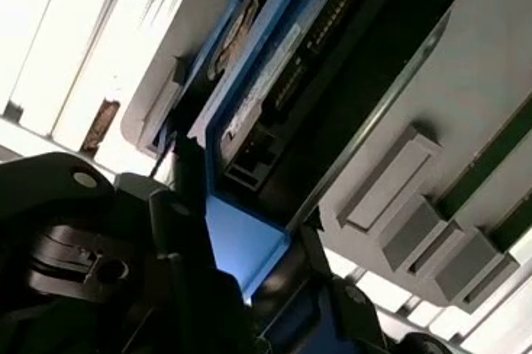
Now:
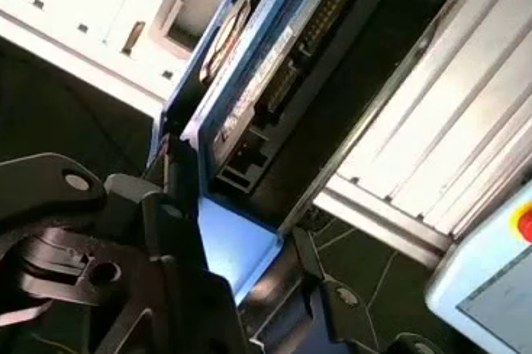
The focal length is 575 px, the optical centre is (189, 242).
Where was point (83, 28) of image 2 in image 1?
[14, 111]
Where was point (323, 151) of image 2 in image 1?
moved
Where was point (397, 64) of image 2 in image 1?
moved
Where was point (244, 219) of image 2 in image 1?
moved
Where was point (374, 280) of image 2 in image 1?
hidden
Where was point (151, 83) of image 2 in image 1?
hidden
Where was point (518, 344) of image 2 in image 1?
out of view
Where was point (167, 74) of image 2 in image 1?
hidden
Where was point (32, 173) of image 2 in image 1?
on the gripper
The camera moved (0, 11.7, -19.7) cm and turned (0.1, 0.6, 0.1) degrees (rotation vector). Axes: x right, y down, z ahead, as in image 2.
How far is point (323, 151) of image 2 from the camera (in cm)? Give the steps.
In image 1: it moved, so can't triangulate
Depth by eye ≈ 13.0 cm
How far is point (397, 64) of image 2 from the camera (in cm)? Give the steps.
In image 1: it moved, so can't triangulate
Depth by eye ≈ 12.1 cm
